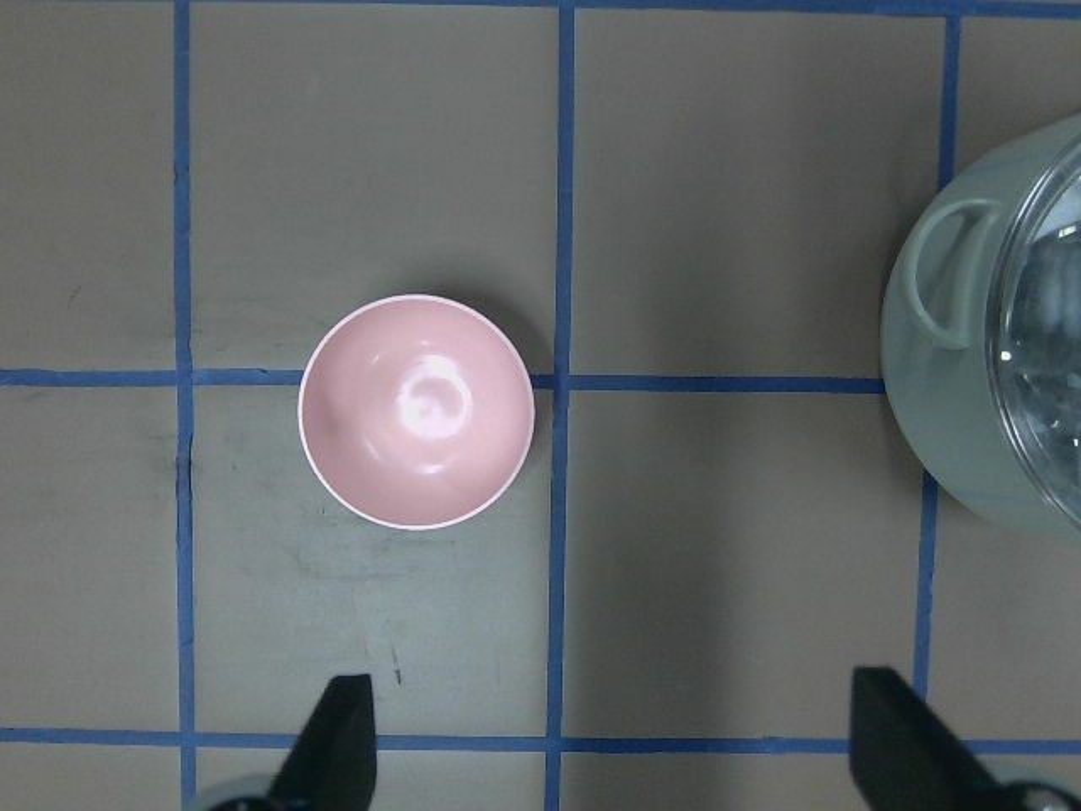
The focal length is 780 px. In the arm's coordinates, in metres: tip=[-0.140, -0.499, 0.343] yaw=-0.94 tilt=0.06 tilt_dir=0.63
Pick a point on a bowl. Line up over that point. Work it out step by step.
Bowl: pixel (414, 409)
Going straight down, the gripper lands at: (565, 473)
Offset right in the picture ≈ -0.095 m
Offset up in the picture ≈ 0.042 m
Picture right, in the arm's axes = (cos(yaw), sin(yaw)) = (cos(-0.94), sin(-0.94)) = (0.590, -0.808)
Picture up, in the arm's axes = (-sin(yaw), cos(yaw)) = (0.808, 0.590)
Move = offset right × picture right + offset up × picture up = -0.095 × (0.590, -0.808) + 0.042 × (0.808, 0.590) = (-0.022, 0.102) m
Goal = tip + move = (-0.140, -0.499) + (-0.022, 0.102) = (-0.162, -0.397) m
Length of the move = √((-0.022)² + 0.102²) = 0.104 m
Already lined up (within 0.02 m)? 0.104 ≥ 0.02, so no
